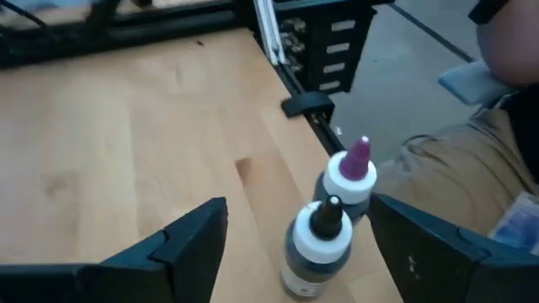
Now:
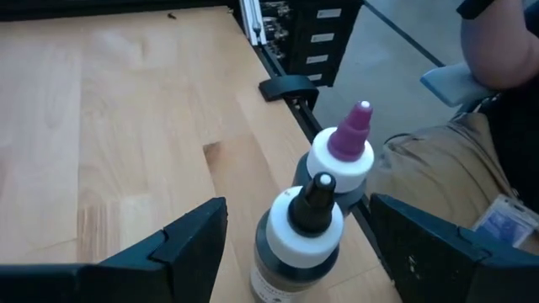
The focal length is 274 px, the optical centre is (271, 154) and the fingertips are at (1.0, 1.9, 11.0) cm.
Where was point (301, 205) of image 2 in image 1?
[319, 217]
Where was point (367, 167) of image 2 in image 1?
[371, 185]
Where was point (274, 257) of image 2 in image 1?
[299, 255]
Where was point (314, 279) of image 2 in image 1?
[332, 272]
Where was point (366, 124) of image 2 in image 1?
[367, 152]
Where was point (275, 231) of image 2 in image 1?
[300, 235]
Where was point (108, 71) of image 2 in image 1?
[150, 97]
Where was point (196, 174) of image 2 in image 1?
[231, 187]
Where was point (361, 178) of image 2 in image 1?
[366, 193]
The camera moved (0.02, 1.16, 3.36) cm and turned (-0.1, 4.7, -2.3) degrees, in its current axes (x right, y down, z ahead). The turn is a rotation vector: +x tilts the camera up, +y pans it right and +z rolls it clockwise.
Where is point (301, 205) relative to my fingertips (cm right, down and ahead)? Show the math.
In image 1: (319, 217)
Lens distortion: small
Corrected for the turn = (319, 217) rotated by (0.1, -4.7, 2.3) degrees = (294, 217)
Shift in y = 217 - 205 = 12 px
Pixels from centre = 217 - 154 = 63 px
Depth = (focal length · move down - pixels from centre · move ahead) / shift = (274 · 1.16 - 63 · 3.36) / 12 = (317.84 - 211.68) / 12 = 106.16 / 12 = 8.8 cm
Right of the camera = (x - centre x) · depth / focal length = (301 - 271) · 8.8 / 274 = 1.0 cm
Down from the camera = (y - centre y) · depth / focal length = (205 - 154) · 8.8 / 274 = 1.6 cm
Offset = (right, down, depth) - fingertips = (1.0, 1.6, 8.8) - (1.0, 1.9, 11.0) = (0.0, -0.3, -2.2) cm
Between the fingers? yes
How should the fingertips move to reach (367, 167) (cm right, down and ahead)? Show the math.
In image 1: (371, 185)
Lens distortion: small
Corrected for the turn = (371, 185) rotated by (0.1, -4.7, 2.3) degrees = (345, 187)
Shift in x = 345 - 367 = -22 px
Pixels from centre = 345 - 271 = 74 px
Depth = (focal length · move right - pixels from centre · move ahead) / shift = (274 · 0.02 - 74 · 3.36) / (-22) = (5.48 - 248.64) / (-22) = -243.16 / (-22) = 11.1 cm
Right of the camera = (x - centre x) · depth / focal length = (367 - 271) · 11.1 / 274 = 3.9 cm
Down from the camera = (y - centre y) · depth / focal length = (167 - 154) · 11.1 / 274 = 0.5 cm
Offset = (right, down, depth) - fingertips = (3.9, 0.5, 11.1) - (1.0, 1.9, 11.0) = (2.9, -1.4, 0.1) cm
Between the fingers? maybe
